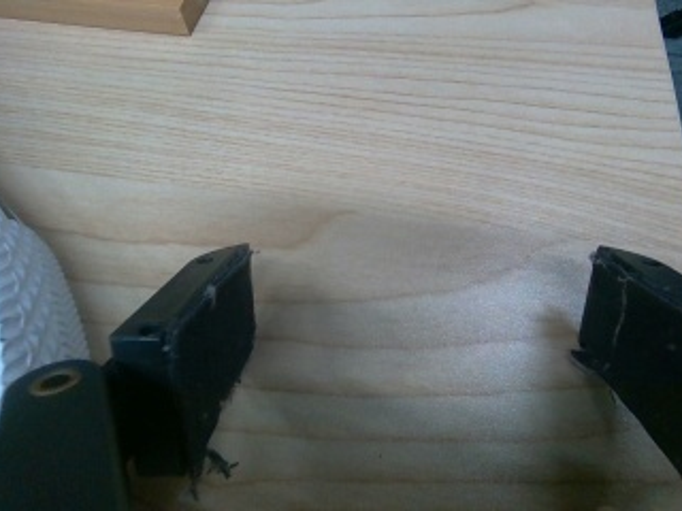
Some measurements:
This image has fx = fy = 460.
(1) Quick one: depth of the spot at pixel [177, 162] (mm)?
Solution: 132 mm
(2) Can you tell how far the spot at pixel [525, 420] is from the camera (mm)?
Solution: 95 mm
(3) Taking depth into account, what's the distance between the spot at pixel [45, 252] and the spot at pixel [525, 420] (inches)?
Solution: 4.1 in
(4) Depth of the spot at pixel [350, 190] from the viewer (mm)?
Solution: 124 mm
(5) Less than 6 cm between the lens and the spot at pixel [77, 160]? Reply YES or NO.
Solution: NO
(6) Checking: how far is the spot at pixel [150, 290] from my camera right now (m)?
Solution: 0.114 m
